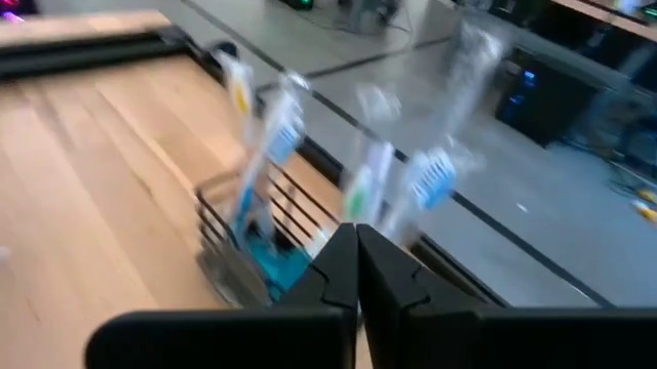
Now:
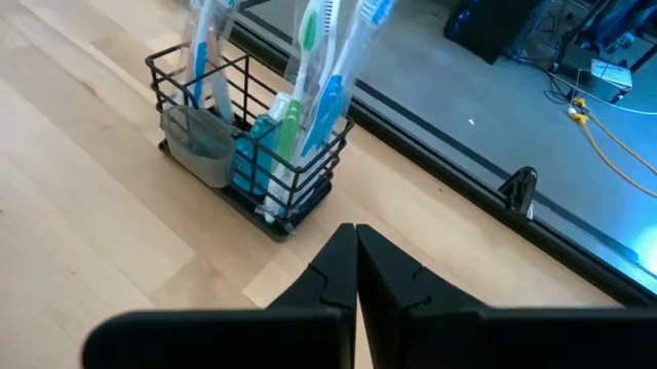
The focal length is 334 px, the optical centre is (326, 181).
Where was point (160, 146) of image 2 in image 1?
[198, 257]
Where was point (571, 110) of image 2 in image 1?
[640, 204]
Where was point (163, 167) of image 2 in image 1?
[197, 280]
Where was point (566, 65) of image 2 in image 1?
[632, 156]
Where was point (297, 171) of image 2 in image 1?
hidden
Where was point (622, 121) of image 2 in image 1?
out of view
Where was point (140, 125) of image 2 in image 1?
[182, 229]
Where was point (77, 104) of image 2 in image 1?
[131, 203]
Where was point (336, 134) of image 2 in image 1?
hidden
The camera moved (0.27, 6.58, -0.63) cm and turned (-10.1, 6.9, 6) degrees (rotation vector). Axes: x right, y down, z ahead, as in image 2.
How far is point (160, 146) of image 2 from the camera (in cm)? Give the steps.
In image 1: (198, 257)
Lens distortion: small
Corrected for the turn = (198, 257) rotated by (10.1, -6.9, -6) degrees = (160, 215)
Parallax in y = 215 - 146 = 69 px
Pixels from centre = 215 - 181 = 34 px
Depth = (focal length × move down - pixels from centre × move ahead) / parallax = (334 × 6.58 - 34 × (-0.63)) / 69 = (2197.72 - (-21.42)) / 69 = 2219.14 / 69 = 32.2 cm
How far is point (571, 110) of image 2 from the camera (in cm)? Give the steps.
In image 1: (640, 204)
Lens distortion: small
Corrected for the turn = (640, 204) rotated by (10.1, -6.9, -6) degrees = (572, 117)
Parallax in y = 117 - 110 = 7 px, too small to triangulate
Estimated depth ≈ 229.9 cm
